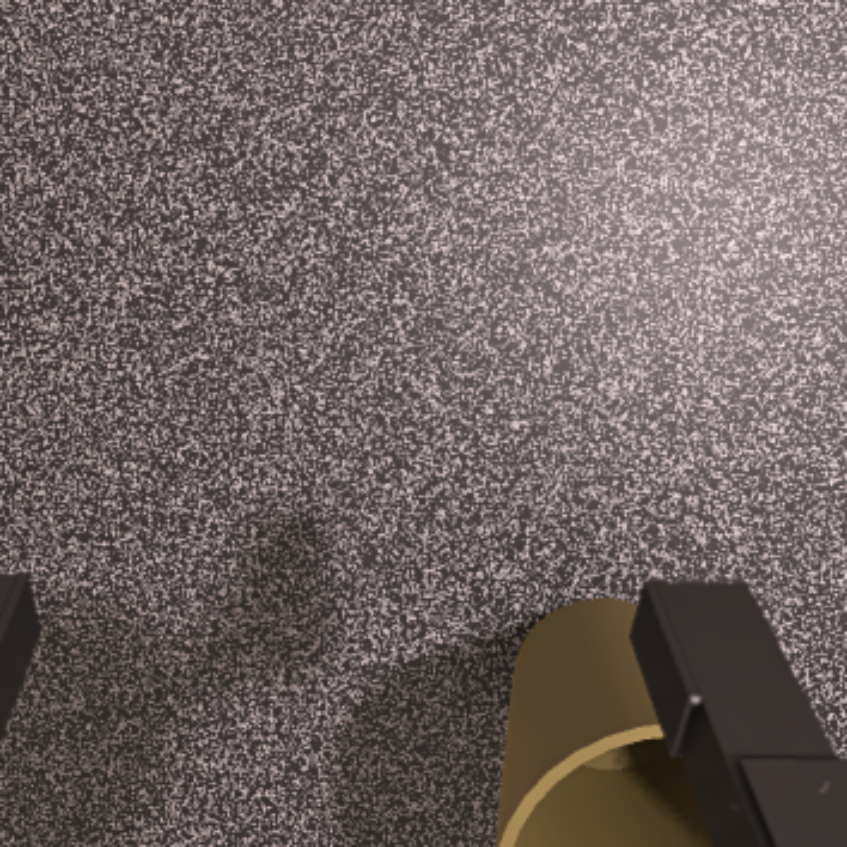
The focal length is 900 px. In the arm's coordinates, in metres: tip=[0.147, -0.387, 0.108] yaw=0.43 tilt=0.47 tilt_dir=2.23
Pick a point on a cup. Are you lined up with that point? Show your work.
Cup: at (606, 812)
Going straight down, the gripper lands at: (397, 411)
Error right in the picture ≈ 0.071 m
Error up in the picture ≈ -0.126 m
Picture right, in the arm's axes = (cos(yaw), sin(yaw)) = (cos(0.43), sin(0.43)) = (0.909, 0.417)
Picture up, in the arm's axes = (-sin(yaw), cos(yaw)) = (-0.417, 0.909)
Move = error right * picture right + error up * picture up = 0.071 * (0.909, 0.417) + (-0.126) * (-0.417, 0.909) = (0.117, -0.085) m
Target = tip + move = (0.147, -0.387) + (0.117, -0.085) = (0.264, -0.472) m
Length of the move = sqrt(0.117^2 + (-0.085)^2) = 0.145 m
Lined up (within 0.02 m)? 0.145 >= 0.02, so no
